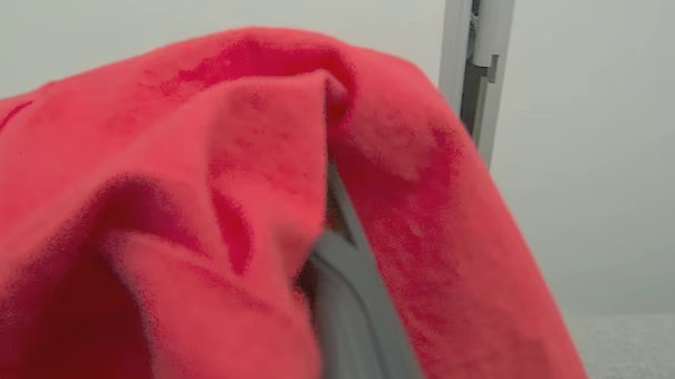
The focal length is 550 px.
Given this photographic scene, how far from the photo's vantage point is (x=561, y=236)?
0.747 meters

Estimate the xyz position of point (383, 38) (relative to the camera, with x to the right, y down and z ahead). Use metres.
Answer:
(0.052, -0.172, 0.609)

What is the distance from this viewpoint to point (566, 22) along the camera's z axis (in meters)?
0.620

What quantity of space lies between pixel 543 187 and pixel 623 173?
10.2 cm

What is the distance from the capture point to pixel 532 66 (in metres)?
0.640

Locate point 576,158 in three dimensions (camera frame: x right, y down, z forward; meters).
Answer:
(0.298, -0.040, 0.697)

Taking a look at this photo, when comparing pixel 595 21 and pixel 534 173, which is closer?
pixel 595 21

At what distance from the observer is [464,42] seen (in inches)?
24.59

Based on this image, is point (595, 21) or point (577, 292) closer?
point (595, 21)

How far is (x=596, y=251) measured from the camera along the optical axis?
76.2cm

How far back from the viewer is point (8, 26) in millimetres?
561

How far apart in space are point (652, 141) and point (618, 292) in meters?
0.227

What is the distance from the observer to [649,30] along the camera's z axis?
0.632 m

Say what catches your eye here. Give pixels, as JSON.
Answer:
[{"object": "cloth", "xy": [92, 272]}]

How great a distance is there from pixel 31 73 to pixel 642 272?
0.827 metres

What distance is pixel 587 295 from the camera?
794mm

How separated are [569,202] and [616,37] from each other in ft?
0.703
